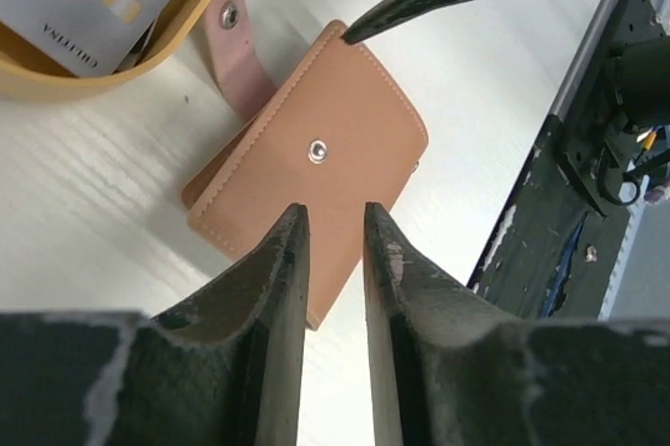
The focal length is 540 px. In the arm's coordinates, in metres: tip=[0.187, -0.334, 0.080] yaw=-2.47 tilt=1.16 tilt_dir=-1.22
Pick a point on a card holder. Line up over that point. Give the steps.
Card holder: at (324, 153)
Where the gripper would land: (252, 221)
Gap right in the image ≈ 0.030 m
Gap up in the image ≈ 0.028 m
Image right, in the arm's axes = (cos(yaw), sin(yaw)) = (cos(-2.47), sin(-2.47)) = (-0.783, -0.622)
Image up, in the arm's axes = (-sin(yaw), cos(yaw)) = (0.622, -0.783)
Move = gap right × image right + gap up × image up = 0.030 × (-0.783, -0.622) + 0.028 × (0.622, -0.783) = (-0.006, -0.041) m
Target = tip + move = (0.187, -0.334) + (-0.006, -0.041) = (0.181, -0.375) m
Length of the move = √((-0.006)² + (-0.041)²) = 0.041 m
Already lined up (within 0.02 m)? 0.041 ≥ 0.02, so no
